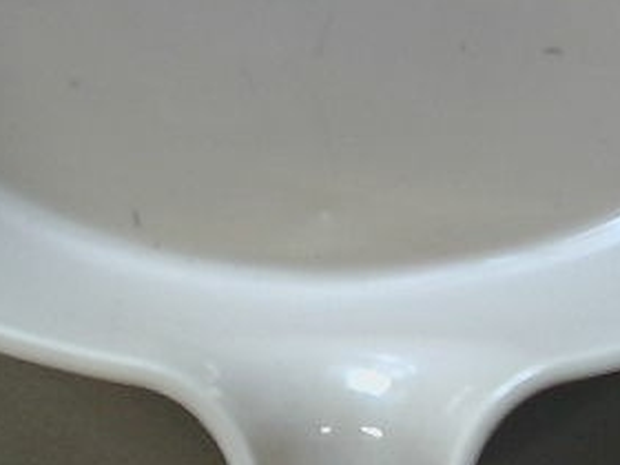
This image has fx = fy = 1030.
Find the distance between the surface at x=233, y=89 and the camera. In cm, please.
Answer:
Approx. 19.4 centimetres
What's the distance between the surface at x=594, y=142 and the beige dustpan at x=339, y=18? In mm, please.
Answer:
Approx. 52 millimetres
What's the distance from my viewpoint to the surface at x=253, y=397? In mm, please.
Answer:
Approx. 140 millimetres
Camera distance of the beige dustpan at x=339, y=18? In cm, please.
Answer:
Approx. 19.5 centimetres
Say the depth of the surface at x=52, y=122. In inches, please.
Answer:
Approx. 7.6 inches
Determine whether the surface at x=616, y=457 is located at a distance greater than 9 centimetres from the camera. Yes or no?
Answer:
Yes
